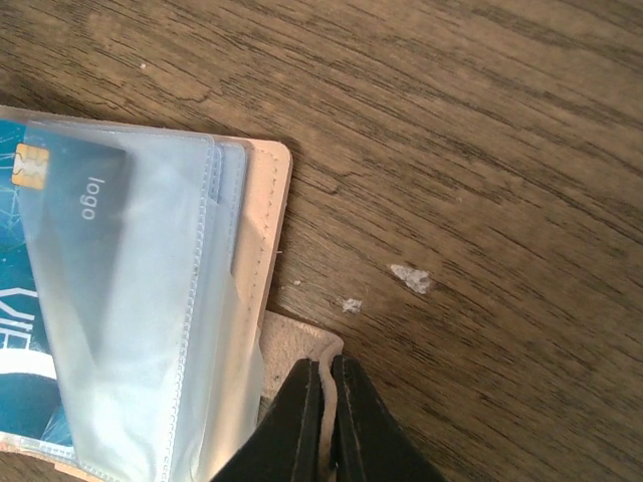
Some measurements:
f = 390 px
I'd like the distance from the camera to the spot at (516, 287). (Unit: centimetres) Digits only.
9.0
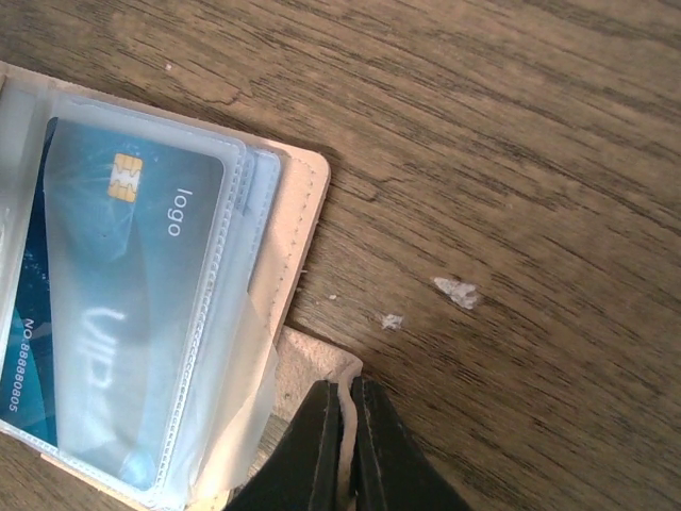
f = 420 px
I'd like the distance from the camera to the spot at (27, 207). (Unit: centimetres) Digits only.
11.0
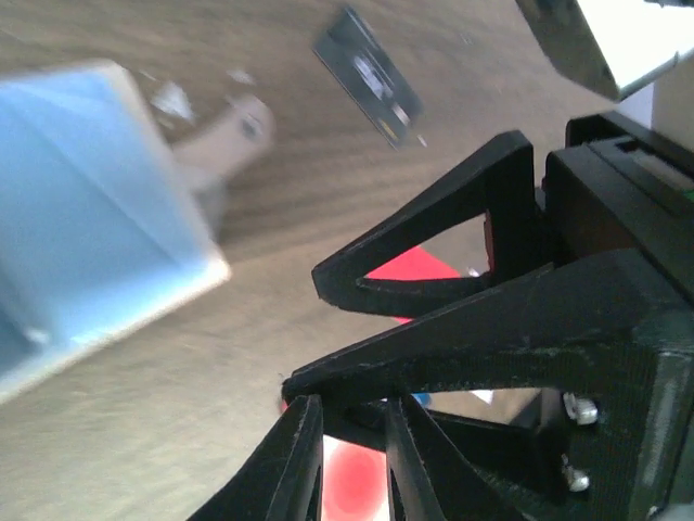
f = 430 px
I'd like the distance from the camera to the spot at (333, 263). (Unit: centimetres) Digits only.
14.3
